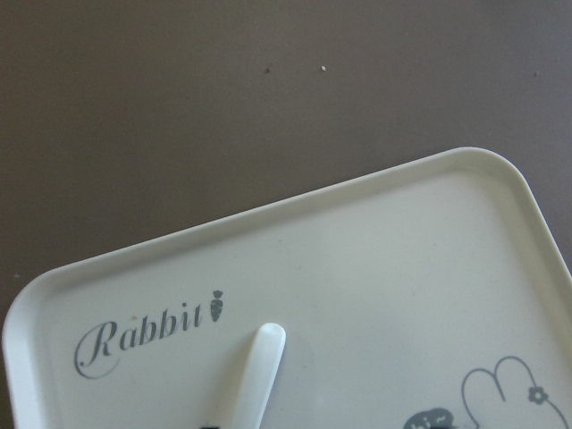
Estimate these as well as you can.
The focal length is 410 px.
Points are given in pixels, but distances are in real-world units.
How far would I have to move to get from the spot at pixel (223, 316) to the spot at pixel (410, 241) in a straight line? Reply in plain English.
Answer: roughly 4.6 inches
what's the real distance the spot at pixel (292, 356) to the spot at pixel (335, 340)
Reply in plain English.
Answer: My estimate is 1.0 inches.
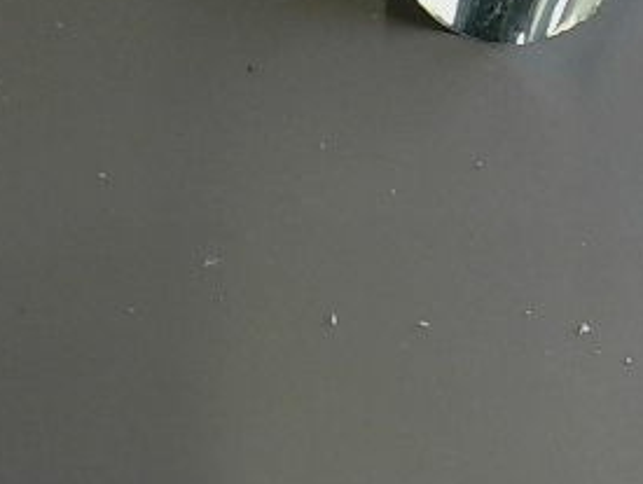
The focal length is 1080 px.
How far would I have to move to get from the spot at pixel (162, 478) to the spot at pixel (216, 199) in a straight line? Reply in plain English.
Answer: roughly 3.5 inches
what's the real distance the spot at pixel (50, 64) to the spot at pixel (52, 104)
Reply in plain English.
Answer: My estimate is 0.5 inches.
